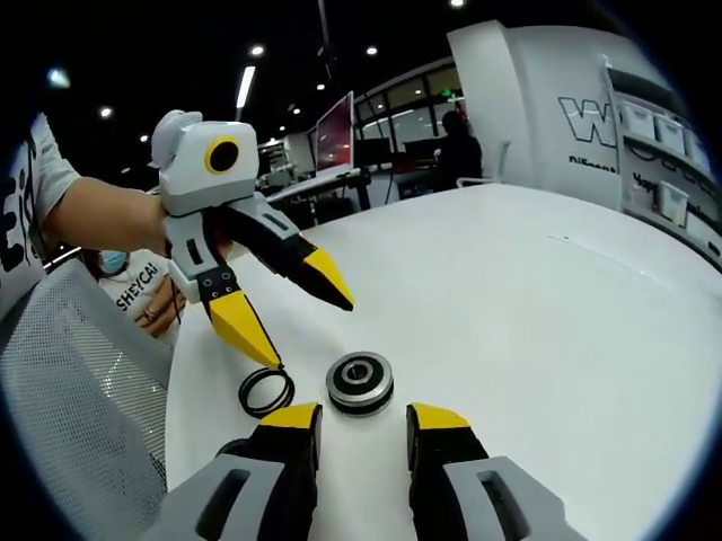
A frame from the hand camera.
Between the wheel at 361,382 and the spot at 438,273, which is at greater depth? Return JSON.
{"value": "spot at 438,273"}
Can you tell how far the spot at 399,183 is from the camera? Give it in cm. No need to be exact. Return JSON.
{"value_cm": 188}
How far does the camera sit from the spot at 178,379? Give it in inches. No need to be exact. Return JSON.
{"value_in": 7}
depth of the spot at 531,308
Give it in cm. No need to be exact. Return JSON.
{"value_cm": 18}
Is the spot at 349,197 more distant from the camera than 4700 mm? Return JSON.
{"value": false}
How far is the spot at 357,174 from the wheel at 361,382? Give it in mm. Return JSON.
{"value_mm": 581}
